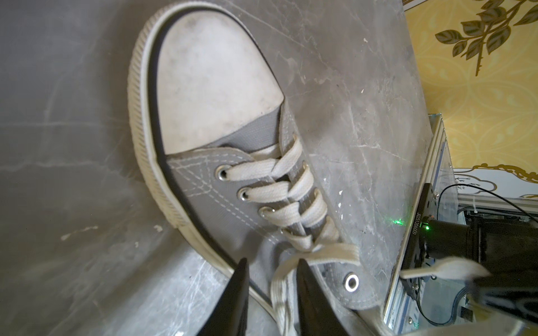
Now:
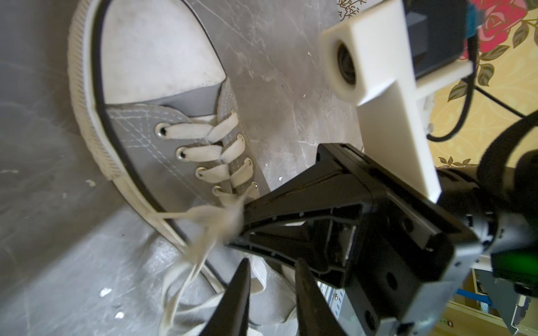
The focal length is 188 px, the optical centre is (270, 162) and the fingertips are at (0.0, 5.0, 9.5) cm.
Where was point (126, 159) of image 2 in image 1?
[189, 208]
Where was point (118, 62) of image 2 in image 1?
[175, 108]
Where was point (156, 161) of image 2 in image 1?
[218, 206]
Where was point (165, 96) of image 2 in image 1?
[224, 136]
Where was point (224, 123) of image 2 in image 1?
[289, 154]
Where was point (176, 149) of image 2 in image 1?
[238, 191]
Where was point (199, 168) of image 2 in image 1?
[263, 208]
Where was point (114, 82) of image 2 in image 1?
[172, 130]
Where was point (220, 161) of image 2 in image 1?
[287, 200]
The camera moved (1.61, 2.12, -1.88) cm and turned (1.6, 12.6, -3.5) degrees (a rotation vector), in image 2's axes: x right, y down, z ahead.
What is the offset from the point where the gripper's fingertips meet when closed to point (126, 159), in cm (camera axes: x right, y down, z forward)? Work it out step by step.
Match in image 1: (189, 208)
Lens distortion: small
Corrected for the turn = (189, 208) rotated by (-1.6, -12.6, 3.5) degrees = (130, 213)
Parallax in y = 213 - 159 = 54 px
Pixels from centre = 213 - 162 = 51 px
Depth = (focal length * move down - pixels from centre * move ahead) / parallax = (188 * 2.12 - 51 * (-1.88)) / 54 = (398.56 - (-95.88)) / 54 = 494.44 / 54 = 9.2 cm
Right of the camera = (x - centre x) * depth / focal length = (126 - 270) * 9.2 / 188 = -7.0 cm
Down from the camera = (y - centre y) * depth / focal length = (159 - 162) * 9.2 / 188 = -0.1 cm
From the fingertips = (right, down, depth) - fingertips = (-7.0, -0.1, 9.2) - (0.0, 5.0, 9.5) = (-7.0, -5.1, -0.3) cm
Between the fingers? no
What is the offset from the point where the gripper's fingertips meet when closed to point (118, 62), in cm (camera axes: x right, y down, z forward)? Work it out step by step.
Match in image 1: (175, 108)
Lens distortion: small, but non-square pixels can throw off triangulation
Depth: about 8.5 cm
Right of the camera: about -6.9 cm
Down from the camera: about -4.3 cm
From the fingertips = (right, down, depth) - fingertips = (-6.9, -4.3, 8.5) - (0.0, 5.0, 9.5) = (-6.9, -9.3, -1.0) cm
Between the fingers? no
